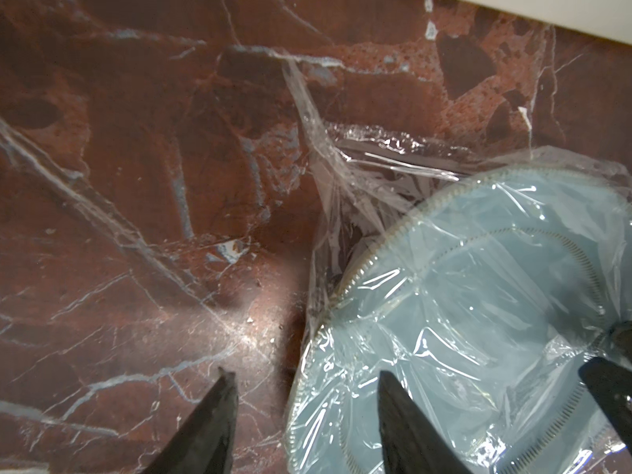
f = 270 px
[request] Please say if the plastic wrap located at x=480, y=265 is on the left or right of the tool.
[reply] right
[request] How much approach distance remains between the fingertips and the plastic wrap located at x=480, y=265? [inches]
[reply] about 2 inches
